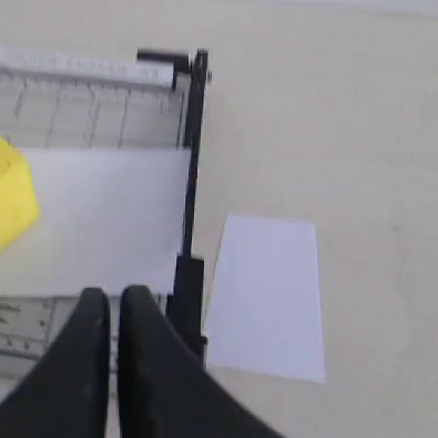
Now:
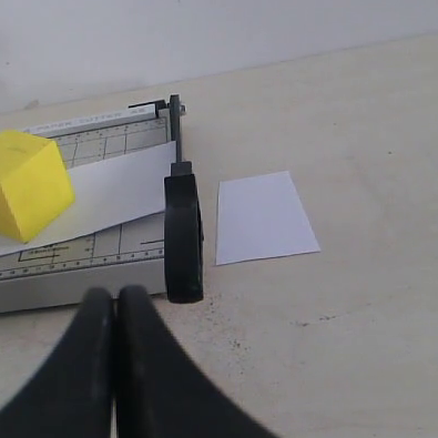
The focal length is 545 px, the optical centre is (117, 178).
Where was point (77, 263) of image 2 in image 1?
[25, 345]
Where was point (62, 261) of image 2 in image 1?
[7, 333]
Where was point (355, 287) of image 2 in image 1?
out of view
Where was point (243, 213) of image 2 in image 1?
[246, 282]
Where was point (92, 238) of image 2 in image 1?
[51, 305]
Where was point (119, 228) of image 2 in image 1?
hidden
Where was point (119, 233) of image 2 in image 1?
hidden
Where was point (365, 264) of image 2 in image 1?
[373, 419]
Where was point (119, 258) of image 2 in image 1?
hidden
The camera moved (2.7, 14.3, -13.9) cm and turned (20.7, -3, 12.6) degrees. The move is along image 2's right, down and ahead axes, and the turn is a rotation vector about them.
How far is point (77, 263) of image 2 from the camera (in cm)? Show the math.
In image 1: (25, 345)
Lens distortion: small
Corrected for the turn = (25, 345) rotated by (-20.7, 3, -12.6) degrees = (109, 614)
Shift in y = 614 − 263 = 351 px
Pixels from centre = 614 − 178 = 436 px
Depth = (focal length × move down − pixels from centre × move ahead) / shift = (545 × 14.3 − 436 × (-13.9)) / 351 = (7793.5 − (-6060.4)) / 351 = 13853.9 / 351 = 39.5 cm
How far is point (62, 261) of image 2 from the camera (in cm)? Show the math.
In image 1: (7, 333)
Lens distortion: small
Corrected for the turn = (7, 333) rotated by (-20.7, 3, -12.6) degrees = (85, 601)
Shift in y = 601 − 261 = 340 px
Pixels from centre = 601 − 178 = 423 px
Depth = (focal length × move down − pixels from centre × move ahead) / shift = (545 × 14.3 − 423 × (-13.9)) / 340 = (7793.5 − (-5879.7)) / 340 = 13673.2 / 340 = 40.2 cm
